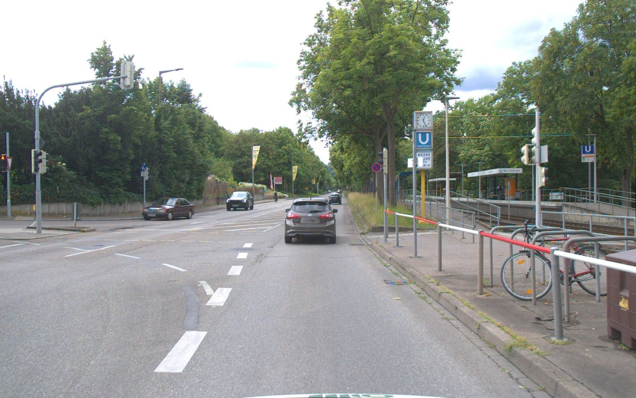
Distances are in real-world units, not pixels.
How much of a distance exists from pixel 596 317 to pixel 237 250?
11.4 metres

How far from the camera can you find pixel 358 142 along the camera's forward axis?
46284 millimetres

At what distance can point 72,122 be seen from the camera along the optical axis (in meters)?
32.4

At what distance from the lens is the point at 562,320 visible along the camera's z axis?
5.34m

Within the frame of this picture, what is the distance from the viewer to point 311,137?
37.9m

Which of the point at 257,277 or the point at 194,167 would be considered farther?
the point at 194,167

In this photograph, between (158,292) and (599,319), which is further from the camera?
(158,292)

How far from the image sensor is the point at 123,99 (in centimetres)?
3549

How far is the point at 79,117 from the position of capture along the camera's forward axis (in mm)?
32809

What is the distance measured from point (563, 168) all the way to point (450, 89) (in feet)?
127

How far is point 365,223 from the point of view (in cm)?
2785

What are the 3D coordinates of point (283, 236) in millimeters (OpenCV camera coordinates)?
(-1602, 1567, 21583)

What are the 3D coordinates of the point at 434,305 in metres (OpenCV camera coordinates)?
(1.64, 1.54, 7.87)

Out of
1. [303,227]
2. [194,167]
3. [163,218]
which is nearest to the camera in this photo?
[303,227]

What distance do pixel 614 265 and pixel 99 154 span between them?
34.3 m

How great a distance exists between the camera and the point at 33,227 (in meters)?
23.3

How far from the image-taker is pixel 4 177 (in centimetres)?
3120

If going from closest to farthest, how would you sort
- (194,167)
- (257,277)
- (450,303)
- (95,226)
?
(450,303) → (257,277) → (95,226) → (194,167)

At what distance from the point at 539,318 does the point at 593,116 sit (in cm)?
4085

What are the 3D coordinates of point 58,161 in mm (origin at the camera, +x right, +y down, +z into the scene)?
(-15398, -1916, 31143)

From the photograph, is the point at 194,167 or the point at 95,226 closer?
the point at 95,226

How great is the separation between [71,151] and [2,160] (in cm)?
422

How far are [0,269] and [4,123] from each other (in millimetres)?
21225
